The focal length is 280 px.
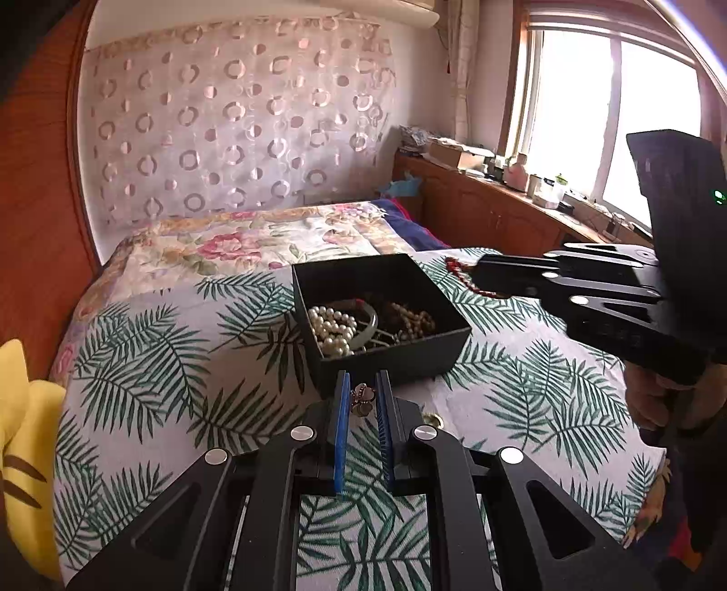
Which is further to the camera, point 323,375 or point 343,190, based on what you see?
point 343,190

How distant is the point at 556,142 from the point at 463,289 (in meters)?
1.84

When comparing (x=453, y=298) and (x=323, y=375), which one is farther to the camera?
(x=453, y=298)

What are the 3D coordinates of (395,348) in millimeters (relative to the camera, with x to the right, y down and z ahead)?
(23, 27, 195)

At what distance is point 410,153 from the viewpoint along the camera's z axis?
194.8cm

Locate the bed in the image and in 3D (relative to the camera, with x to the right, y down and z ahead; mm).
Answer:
[159,364], at (-197, 53, 215)

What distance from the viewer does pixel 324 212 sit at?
1.32 m

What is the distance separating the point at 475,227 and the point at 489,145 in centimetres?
77.2

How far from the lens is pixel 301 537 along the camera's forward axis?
130mm

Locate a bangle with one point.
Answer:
(364,306)

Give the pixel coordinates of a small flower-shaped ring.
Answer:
[362, 401]

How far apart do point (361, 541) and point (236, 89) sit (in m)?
2.13

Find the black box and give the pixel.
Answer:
(386,364)

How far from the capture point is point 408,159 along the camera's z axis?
1.92 meters

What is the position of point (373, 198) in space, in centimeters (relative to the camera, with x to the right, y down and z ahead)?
(8.6, -91.3, 217.3)

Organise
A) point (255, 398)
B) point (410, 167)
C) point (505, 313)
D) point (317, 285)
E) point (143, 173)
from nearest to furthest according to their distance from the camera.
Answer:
point (255, 398) < point (317, 285) < point (505, 313) < point (143, 173) < point (410, 167)

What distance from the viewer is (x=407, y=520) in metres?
0.14

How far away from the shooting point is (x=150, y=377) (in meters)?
0.20

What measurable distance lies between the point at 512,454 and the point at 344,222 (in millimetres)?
1276

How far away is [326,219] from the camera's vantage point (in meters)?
1.26

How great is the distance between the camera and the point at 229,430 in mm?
182
